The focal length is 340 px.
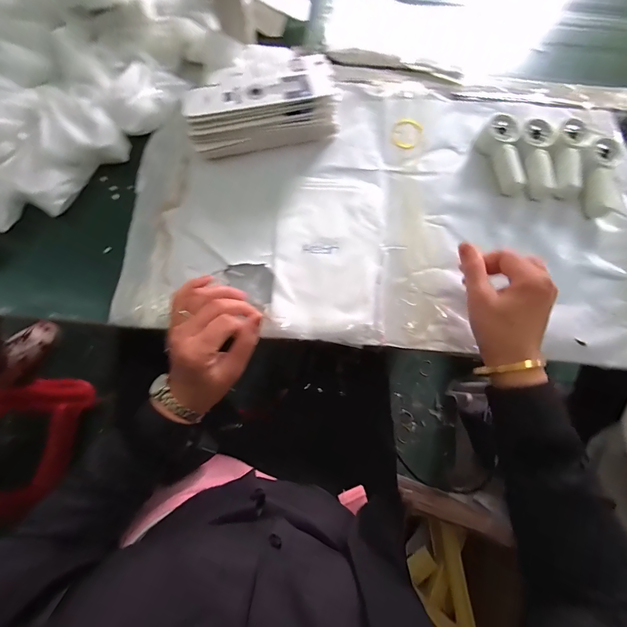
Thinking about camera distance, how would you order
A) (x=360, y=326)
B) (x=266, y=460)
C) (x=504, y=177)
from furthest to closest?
(x=266, y=460)
(x=504, y=177)
(x=360, y=326)

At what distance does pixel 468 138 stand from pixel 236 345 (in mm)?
456

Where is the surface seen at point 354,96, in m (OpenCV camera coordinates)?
(0.063, -0.332, 0.513)

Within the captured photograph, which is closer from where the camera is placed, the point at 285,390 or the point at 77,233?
the point at 77,233

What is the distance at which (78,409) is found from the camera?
1.003 metres

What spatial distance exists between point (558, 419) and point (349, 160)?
40.0cm

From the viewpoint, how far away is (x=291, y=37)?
1.814 ft

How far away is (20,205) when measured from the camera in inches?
17.11

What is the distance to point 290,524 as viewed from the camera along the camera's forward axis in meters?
0.295

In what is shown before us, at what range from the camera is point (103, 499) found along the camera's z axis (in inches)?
13.03

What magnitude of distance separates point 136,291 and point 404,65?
512 mm

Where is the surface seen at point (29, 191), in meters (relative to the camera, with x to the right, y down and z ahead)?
(-0.362, -0.156, 0.428)

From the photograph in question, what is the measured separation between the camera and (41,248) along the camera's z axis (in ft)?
1.411

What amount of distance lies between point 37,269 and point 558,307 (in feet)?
2.235

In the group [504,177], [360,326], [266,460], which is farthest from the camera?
[266,460]

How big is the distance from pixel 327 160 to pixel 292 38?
253 mm

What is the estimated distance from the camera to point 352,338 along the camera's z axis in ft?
1.352

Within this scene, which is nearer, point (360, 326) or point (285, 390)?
point (360, 326)

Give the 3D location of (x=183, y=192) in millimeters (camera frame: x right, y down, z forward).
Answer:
(-179, -166, 462)

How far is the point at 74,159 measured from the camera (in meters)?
0.435

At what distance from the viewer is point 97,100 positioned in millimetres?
449

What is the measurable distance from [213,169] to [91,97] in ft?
0.590

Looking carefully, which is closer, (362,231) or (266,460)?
(362,231)
